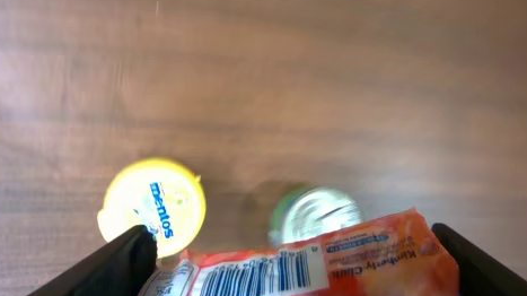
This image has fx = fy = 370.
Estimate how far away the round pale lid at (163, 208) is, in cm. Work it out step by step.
True size ≈ 5.7 cm
Edge pixels: (107, 191), (202, 220)
Size in the image = √((202 - 107)² + (220 - 191)²) = 99 px
Depth = focal length × true size / size in the image = 370 × 5.7 / 99 = 21.3 cm
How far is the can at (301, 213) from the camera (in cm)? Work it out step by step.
True size ≈ 7.4 cm
Edge pixels: (270, 223), (352, 199)
Size in the image = √((352 - 270)² + (223 - 199)²) = 85 px
Depth = focal length × true size / size in the image = 370 × 7.4 / 85 = 32.2 cm
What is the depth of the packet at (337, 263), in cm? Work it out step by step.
True size ≈ 6.1 cm
Edge pixels: (178, 263), (455, 263)
Size in the image = 455 - 178 = 277 px
Depth = focal length × true size / size in the image = 370 × 6.1 / 277 = 8.1 cm
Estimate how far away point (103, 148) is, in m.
0.286
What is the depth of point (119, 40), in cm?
29.8
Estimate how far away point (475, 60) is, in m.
0.428
